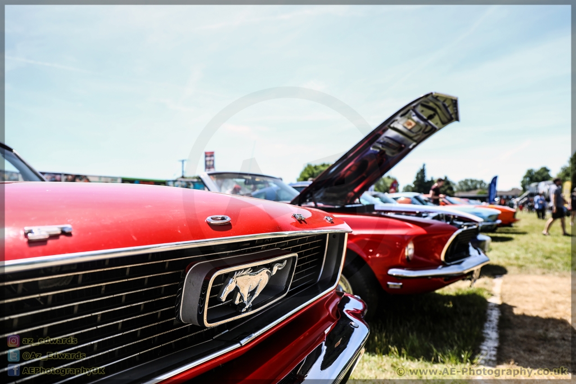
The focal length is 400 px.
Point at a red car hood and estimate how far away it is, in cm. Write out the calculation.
Pixel: (139, 217)
Edge pixels: (7, 217), (341, 219)
Size in the image = √((341 − 7)² + (219 − 217)²) = 334 px
Actual size ≈ 87.0 cm
Depth = focal length × actual size ÷ size in the image = 400 × 87.0 ÷ 334 = 104.2 cm
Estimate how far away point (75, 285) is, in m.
0.931
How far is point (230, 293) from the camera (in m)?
1.183
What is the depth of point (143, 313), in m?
1.043
